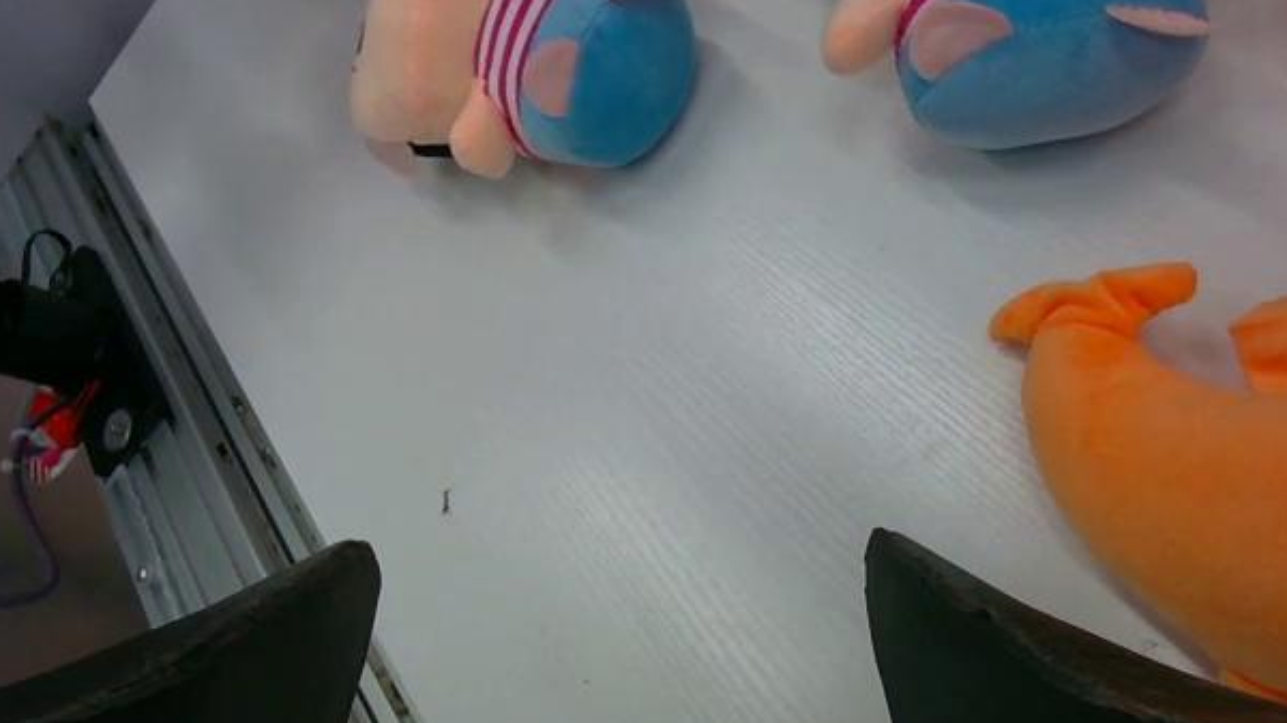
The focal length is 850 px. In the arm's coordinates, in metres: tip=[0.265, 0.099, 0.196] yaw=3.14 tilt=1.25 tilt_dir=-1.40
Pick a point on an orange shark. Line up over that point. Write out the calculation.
Orange shark: pixel (1193, 483)
Going straight down, the gripper lands at: (867, 643)
Error right in the image ≈ 0.100 m
Error up in the image ≈ 0.027 m
Image right, in the arm's axes = (cos(yaw), sin(yaw)) = (cos(3.14), sin(3.14)) = (-1.000, 0.002)
Image up, in the arm's axes = (-sin(yaw), cos(yaw)) = (-0.002, -1.000)
Move = error right × image right + error up × image up = 0.100 × (-1.000, 0.002) + 0.027 × (-0.002, -1.000) = (-0.100, -0.027) m
New position = tip + move = (0.265, 0.099) + (-0.100, -0.027) = (0.165, 0.072) m
Length of the move = √((-0.100)² + (-0.027)²) = 0.104 m
Lined up before moving (within 0.02 m)? 0.104 ≥ 0.02, so no
